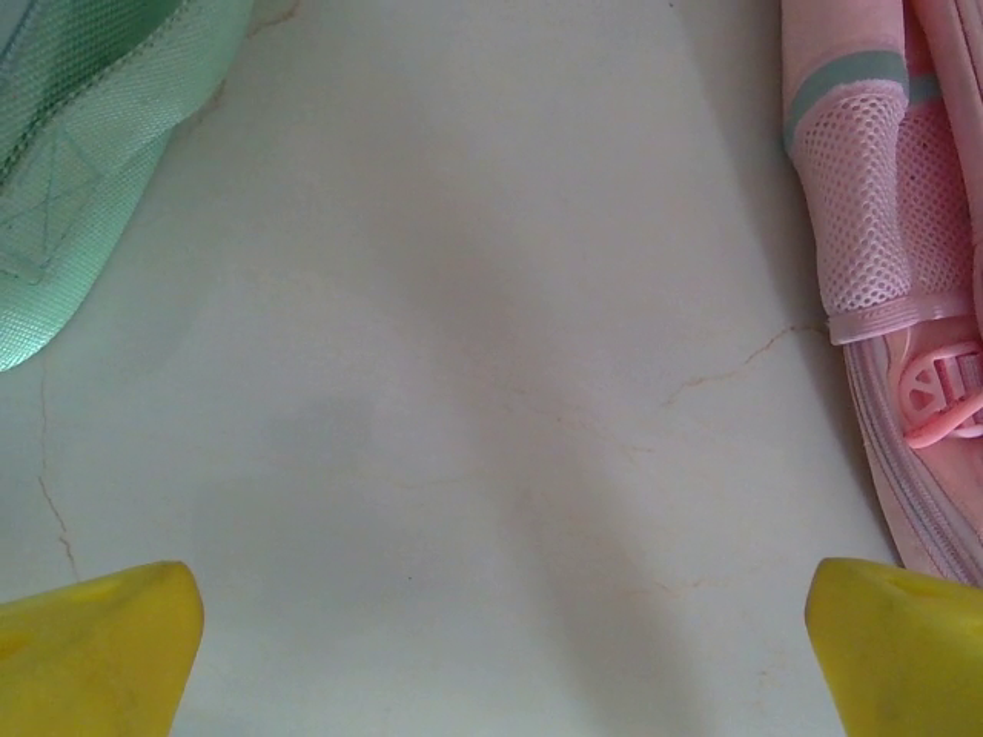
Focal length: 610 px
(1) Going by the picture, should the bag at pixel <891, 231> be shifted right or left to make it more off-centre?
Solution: right
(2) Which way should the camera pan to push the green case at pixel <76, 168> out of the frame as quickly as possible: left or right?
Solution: right
